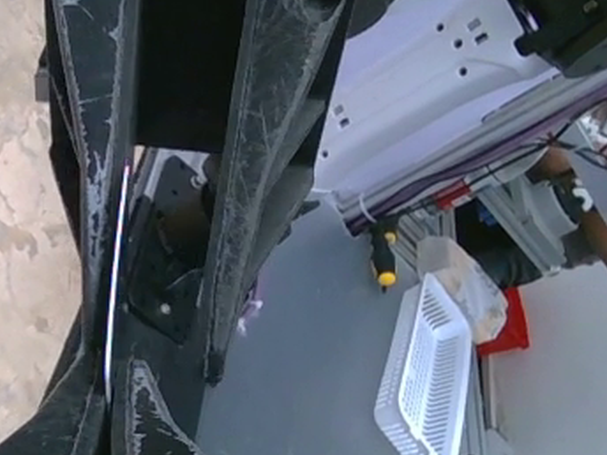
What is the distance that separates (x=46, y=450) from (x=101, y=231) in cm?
6.5

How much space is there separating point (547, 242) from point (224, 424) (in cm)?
107.9

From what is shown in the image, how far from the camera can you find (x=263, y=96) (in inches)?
6.09

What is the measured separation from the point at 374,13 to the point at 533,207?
4.164 feet

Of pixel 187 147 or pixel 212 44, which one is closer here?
pixel 212 44

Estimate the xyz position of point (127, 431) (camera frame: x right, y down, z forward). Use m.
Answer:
(-0.023, 0.027, 0.098)

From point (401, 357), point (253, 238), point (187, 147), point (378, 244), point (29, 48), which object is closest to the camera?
point (253, 238)

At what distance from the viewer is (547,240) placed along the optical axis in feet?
5.135

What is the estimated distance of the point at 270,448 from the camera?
66.9 centimetres

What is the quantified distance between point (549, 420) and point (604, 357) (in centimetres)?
30.4

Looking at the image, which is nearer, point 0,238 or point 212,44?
point 212,44

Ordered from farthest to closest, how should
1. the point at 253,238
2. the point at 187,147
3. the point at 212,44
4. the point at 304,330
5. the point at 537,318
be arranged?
the point at 537,318 > the point at 304,330 > the point at 187,147 > the point at 212,44 > the point at 253,238

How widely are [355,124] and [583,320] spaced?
9.181 ft

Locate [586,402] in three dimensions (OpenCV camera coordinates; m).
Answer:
(0.971, 0.620, 2.886)

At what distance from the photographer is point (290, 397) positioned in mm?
727

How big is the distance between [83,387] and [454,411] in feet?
2.703

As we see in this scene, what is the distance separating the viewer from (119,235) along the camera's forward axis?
0.150 metres

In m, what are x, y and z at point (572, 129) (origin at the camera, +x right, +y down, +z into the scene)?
(0.298, -0.111, 0.939)

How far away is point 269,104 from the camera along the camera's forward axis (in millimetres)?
155

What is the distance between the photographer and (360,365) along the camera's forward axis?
86.3 centimetres

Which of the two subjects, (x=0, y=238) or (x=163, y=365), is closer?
(x=0, y=238)

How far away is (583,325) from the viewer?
3.120m

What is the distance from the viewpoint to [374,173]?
3.241ft
